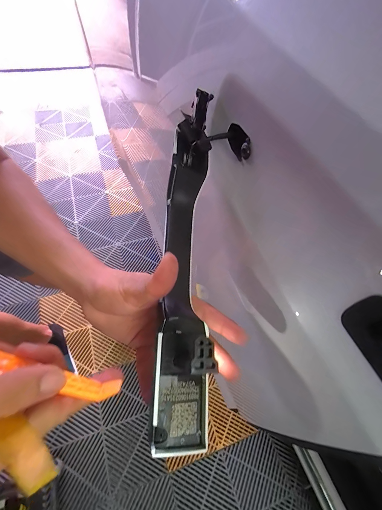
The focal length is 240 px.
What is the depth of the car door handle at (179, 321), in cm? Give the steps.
Edges: (213, 95), (160, 458)
Actual size ≈ 32.1 cm
Apparent size = √((213 − 160)² + (458 − 95)²) = 367 px
Distance from the camera = focal length × actual size / apparent size = 240 × 32.1 / 367 = 21.0 cm
